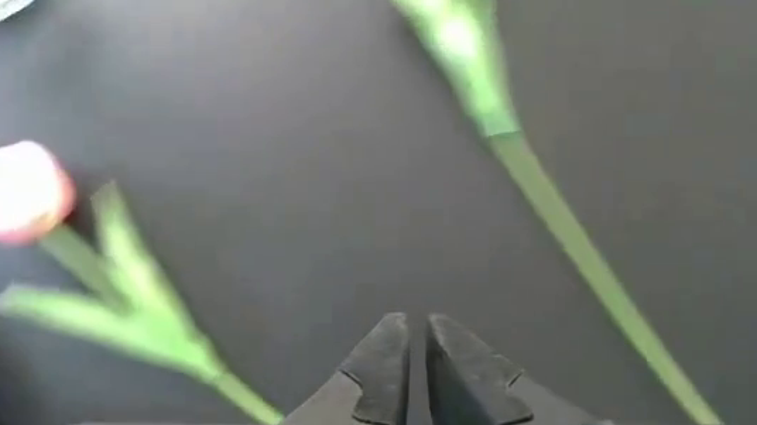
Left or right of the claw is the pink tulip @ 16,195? Left.
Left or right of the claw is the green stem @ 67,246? Left.
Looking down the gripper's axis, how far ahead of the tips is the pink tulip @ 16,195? 12.0 cm.
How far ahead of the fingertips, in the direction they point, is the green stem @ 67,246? 12.6 cm.
